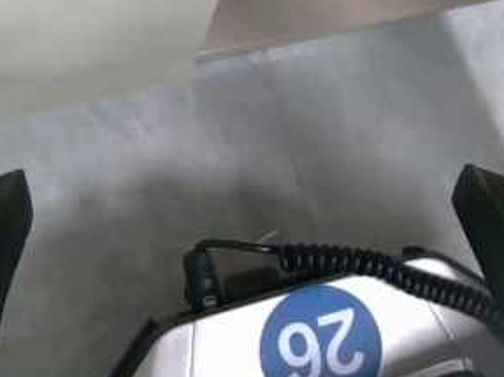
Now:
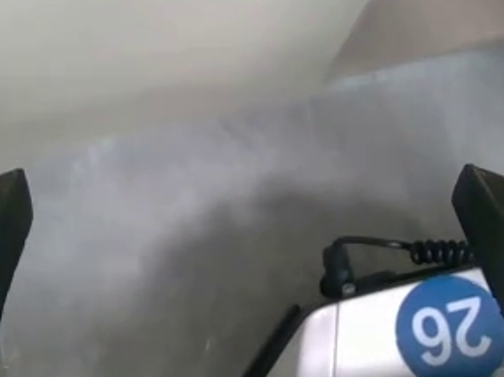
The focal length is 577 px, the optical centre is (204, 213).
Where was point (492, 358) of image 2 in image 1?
[365, 376]
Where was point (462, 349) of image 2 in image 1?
[333, 368]
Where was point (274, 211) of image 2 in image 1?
[151, 204]
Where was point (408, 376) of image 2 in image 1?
out of view
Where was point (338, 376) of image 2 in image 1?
out of view
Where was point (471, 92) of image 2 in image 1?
[366, 73]
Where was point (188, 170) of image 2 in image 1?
[52, 159]
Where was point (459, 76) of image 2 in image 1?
[353, 55]
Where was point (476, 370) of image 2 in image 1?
out of view
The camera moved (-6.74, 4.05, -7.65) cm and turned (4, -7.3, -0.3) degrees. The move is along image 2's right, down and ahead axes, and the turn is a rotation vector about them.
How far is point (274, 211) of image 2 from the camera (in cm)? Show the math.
Match in image 1: (151, 204)
Lens distortion: small
With the camera's turn undone = (151, 204) rotated by (-4, 7.3, 0.3) degrees = (225, 244)
Parallax in x = 225 - 274 = -49 px
Pixels from centre = 225 - 204 = 21 px
Depth = (focal length * move right - pixels from centre * move ahead) / parallax = (577 * (-6.74) - 21 * (-7.65)) / (-49) = (-3888.98 - (-160.65)) / (-49) = -3728.33 / (-49) = 76.1 cm
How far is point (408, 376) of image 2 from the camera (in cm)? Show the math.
Match in image 1: out of view, so can't triangulate
Estimated depth ≈ 50.1 cm
